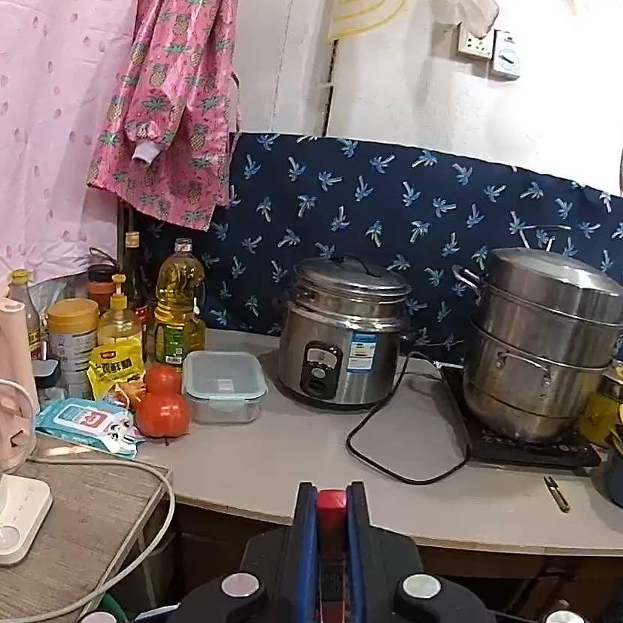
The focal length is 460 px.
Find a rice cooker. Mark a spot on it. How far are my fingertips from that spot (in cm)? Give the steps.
Where the fingertips would meet: at (330, 496), depth ≈ 13.1 cm
Rice cooker: at (344, 308), depth ≈ 81.9 cm
Forward = object depth - fingertip depth = 81.9 - 13.1 = 68.8 cm
Right of the fingertips ≈ 2.5 cm
Down from the fingertips ≈ -15.3 cm
Total distance = sqrt(forward^2 + right^2 + down^2) = sqrt(68.8^2 + 2.5^2 + (-15.3)^2) = 70.5 cm
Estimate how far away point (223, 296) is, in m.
1.17
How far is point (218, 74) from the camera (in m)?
0.80
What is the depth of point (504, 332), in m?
0.75
